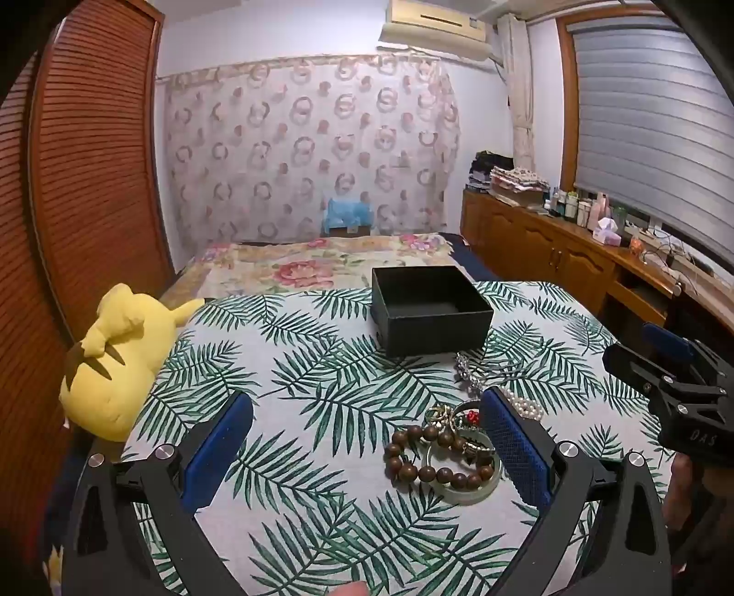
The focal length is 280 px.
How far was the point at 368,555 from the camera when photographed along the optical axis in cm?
14.5

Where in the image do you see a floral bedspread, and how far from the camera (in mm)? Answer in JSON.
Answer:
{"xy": [298, 266], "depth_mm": 1265}

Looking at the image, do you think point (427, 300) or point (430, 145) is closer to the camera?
point (427, 300)

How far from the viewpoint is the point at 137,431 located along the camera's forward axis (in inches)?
8.10

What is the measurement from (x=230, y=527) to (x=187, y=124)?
2414 millimetres

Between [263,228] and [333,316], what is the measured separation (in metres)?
1.933

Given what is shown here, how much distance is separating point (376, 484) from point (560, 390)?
23.8cm

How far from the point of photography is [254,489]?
0.185 m

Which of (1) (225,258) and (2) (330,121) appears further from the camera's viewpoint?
(2) (330,121)

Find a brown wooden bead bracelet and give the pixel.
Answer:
(427,474)

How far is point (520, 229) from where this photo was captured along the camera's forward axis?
1.561 metres

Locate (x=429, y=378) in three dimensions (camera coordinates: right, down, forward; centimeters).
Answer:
(6.8, 7.2, 29.6)

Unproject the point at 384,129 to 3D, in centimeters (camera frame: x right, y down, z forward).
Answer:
(13.4, -138.4, 182.0)

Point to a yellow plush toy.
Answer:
(115,362)

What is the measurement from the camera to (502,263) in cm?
181.2

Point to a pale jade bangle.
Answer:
[480, 493]

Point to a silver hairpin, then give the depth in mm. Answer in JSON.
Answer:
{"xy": [470, 377], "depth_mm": 286}

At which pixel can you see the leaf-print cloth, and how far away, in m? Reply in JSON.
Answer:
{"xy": [321, 376], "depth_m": 0.299}

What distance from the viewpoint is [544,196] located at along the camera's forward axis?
60.96 inches

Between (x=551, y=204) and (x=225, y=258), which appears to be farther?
(x=551, y=204)

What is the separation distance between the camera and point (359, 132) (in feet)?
5.955

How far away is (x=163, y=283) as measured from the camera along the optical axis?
1.071m

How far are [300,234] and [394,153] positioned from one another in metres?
0.973
